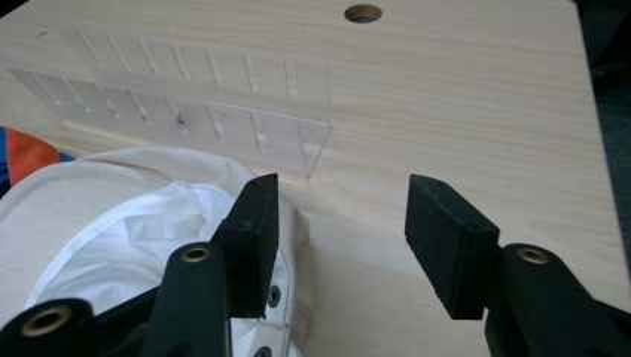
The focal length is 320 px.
Check whether the distance from the camera to the point at (124, 159) is below 13 cm.
no

quick check: the point at (429, 188) or the point at (508, 191) closer to cam?
the point at (429, 188)

depth from camera for the point at (219, 338)
Roughly is fine.
5 cm

Compare the depth of the point at (564, 143) and the point at (463, 293); which is closer to the camera?
the point at (463, 293)

For this image, is the point at (94, 145) less than 21 cm away from the camera?
no

Q: distance between the point at (508, 191) and the point at (429, 188)? Roughly is fine.
20 cm

